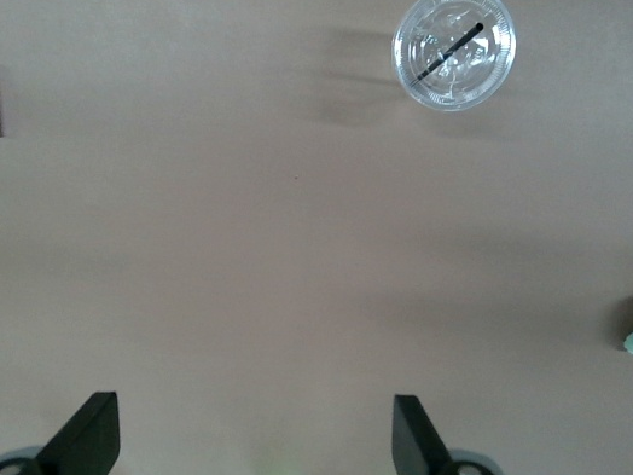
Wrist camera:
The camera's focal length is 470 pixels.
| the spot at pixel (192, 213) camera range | 58.4 cm |
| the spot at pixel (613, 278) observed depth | 59.1 cm |
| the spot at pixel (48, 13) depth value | 52.1 cm |
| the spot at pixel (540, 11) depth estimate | 50.9 cm |
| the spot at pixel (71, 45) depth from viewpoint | 53.0 cm |
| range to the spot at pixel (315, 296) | 61.0 cm |
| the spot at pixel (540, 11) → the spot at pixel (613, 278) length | 32.9 cm |
